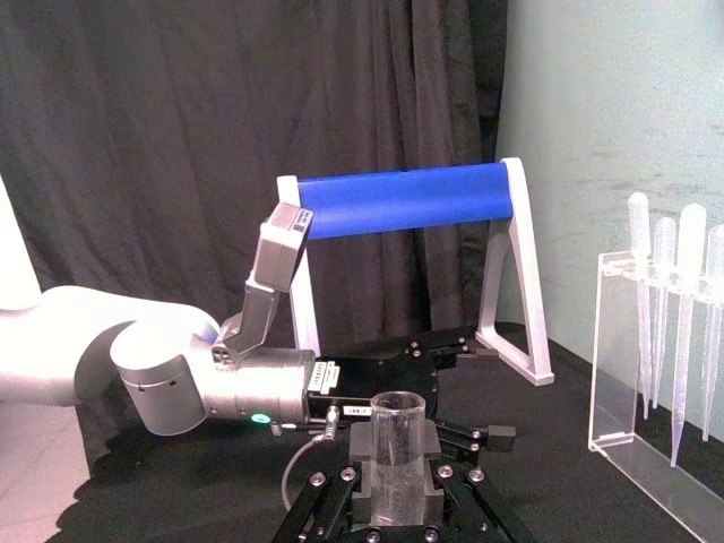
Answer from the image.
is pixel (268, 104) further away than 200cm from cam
no

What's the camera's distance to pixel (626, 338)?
39.1cm

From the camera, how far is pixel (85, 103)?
112.9cm

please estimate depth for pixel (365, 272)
105.5cm

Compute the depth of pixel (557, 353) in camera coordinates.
62.5cm

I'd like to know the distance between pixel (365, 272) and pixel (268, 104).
48.4cm

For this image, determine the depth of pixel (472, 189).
53.7cm

